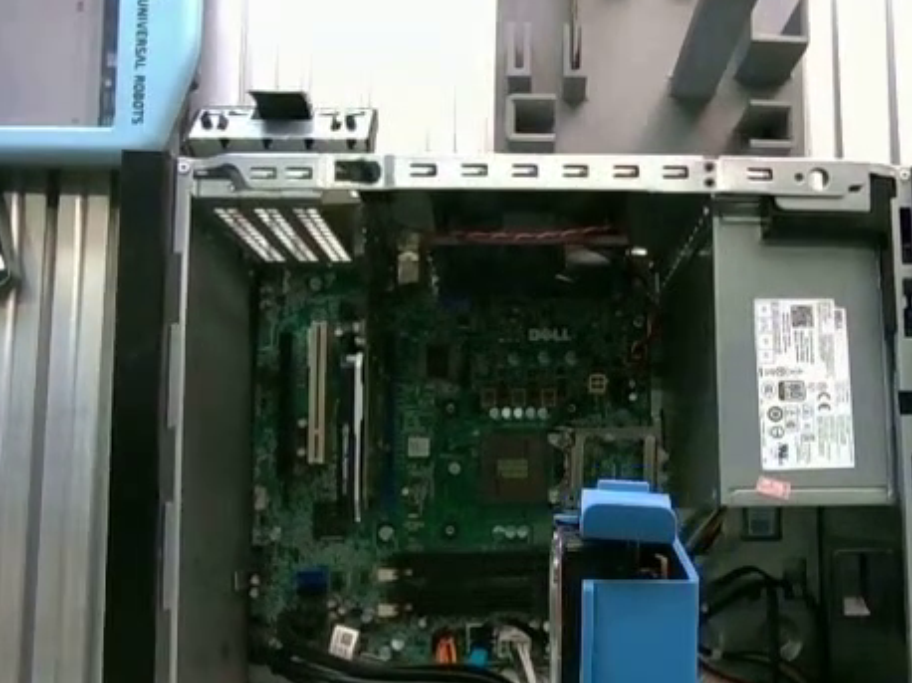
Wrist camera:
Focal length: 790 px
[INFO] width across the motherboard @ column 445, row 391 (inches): 9.7
